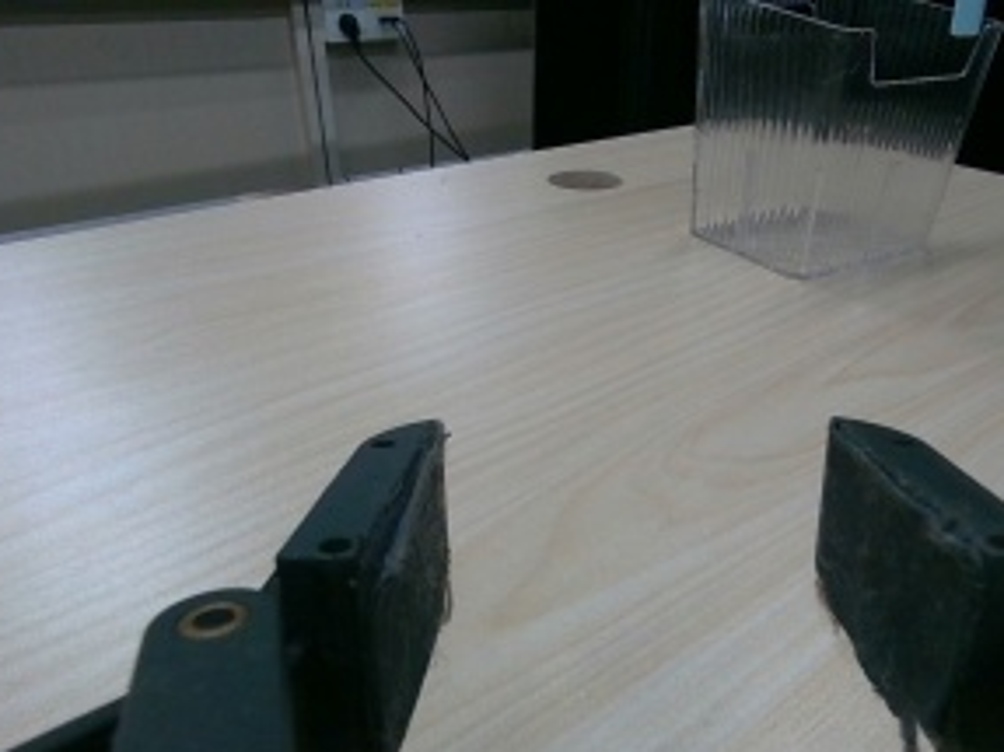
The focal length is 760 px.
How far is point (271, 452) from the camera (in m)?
0.220
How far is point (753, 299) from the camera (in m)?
0.332
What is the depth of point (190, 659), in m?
0.062
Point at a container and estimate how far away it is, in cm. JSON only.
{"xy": [841, 134], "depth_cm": 31.1}
